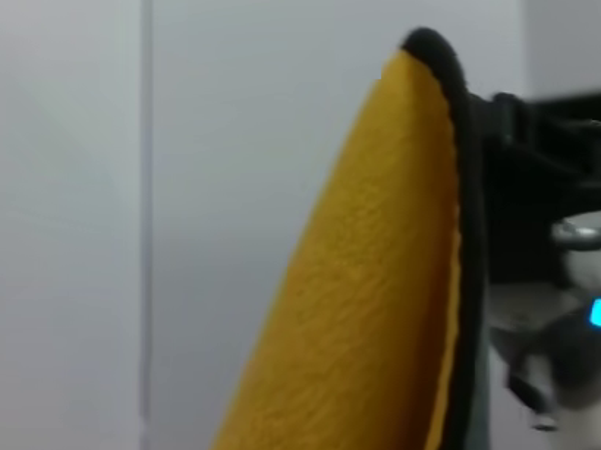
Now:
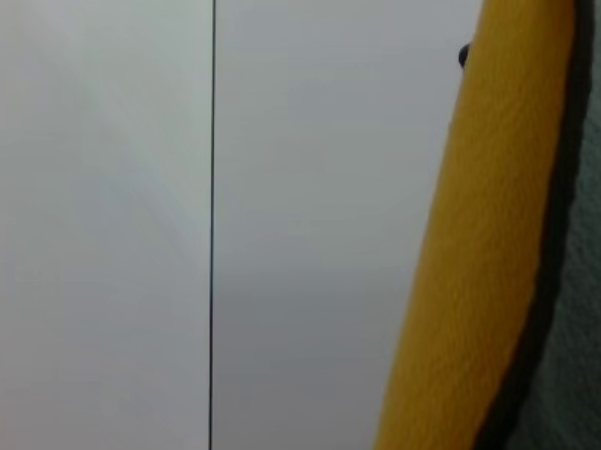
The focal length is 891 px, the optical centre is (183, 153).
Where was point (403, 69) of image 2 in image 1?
[297, 17]
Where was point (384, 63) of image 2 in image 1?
[278, 11]
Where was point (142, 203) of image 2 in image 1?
[38, 152]
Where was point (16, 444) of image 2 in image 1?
out of view
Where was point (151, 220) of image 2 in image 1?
[47, 170]
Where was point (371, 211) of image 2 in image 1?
[262, 157]
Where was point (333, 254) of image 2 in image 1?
[225, 198]
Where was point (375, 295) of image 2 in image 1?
[265, 238]
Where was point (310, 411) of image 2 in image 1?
[200, 348]
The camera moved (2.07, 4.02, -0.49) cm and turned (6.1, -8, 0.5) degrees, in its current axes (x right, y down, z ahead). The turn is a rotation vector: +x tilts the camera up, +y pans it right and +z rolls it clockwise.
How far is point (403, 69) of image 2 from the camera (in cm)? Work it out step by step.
Same point in image 1: (297, 17)
Lens distortion: small
With the camera's turn undone = (297, 17) rotated by (-6.1, 8, -0.5) degrees = (424, 109)
Disparity in y = 109 - 69 = 40 px
Pixels from centre = 109 - 153 = -44 px
Depth = (focal length · move down - pixels from centre · move ahead) / disparity = (891 · 4.02 - (-44) · (-0.49)) / 40 = (3581.82 - 21.56) / 40 = 3560.26 / 40 = 89.0 cm
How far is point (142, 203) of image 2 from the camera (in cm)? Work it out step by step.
Same point in image 1: (38, 152)
Lens distortion: small
With the camera's turn undone = (38, 152) rotated by (-6.1, 8, -0.5) degrees = (164, 247)
Disparity in y = 247 - 203 = 44 px
Pixels from centre = 247 - 153 = 94 px
Depth = (focal length · move down - pixels from centre · move ahead) / disparity = (891 · 4.02 - 94 · (-0.49)) / 44 = (3581.82 - (-46.06)) / 44 = 3627.88 / 44 = 82.5 cm
